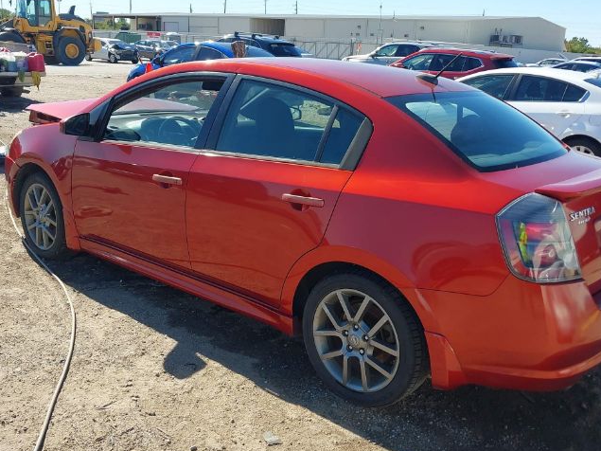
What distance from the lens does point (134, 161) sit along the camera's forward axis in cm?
401

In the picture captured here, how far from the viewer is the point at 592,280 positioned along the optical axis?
9.12ft

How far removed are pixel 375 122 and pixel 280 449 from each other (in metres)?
1.65

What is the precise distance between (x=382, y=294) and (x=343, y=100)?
1.05 meters

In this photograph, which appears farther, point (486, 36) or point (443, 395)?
point (486, 36)

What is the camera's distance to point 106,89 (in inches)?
742

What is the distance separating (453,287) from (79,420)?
75.7 inches

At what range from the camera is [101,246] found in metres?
4.43

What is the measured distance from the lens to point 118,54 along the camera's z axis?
131 ft

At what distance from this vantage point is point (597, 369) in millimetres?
3634

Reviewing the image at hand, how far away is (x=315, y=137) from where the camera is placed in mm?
3306

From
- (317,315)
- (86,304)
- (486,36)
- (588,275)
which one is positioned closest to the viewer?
(588,275)

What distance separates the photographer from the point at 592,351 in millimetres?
2745

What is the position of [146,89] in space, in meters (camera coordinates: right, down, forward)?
(-1.06, -0.93, 4.21)

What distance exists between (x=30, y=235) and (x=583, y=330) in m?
4.21

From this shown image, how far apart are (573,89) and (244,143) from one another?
253 inches

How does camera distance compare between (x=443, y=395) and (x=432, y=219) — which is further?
(x=443, y=395)

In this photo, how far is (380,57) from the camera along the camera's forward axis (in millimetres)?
20974

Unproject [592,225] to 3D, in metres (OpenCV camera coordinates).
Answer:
(1.33, 0.00, 2.79)

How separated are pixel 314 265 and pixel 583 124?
634 cm

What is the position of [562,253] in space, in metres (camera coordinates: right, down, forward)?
(1.13, 0.12, 2.63)

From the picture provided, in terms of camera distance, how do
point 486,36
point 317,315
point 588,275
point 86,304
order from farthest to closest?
point 486,36 → point 86,304 → point 317,315 → point 588,275

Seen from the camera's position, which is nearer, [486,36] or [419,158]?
[419,158]
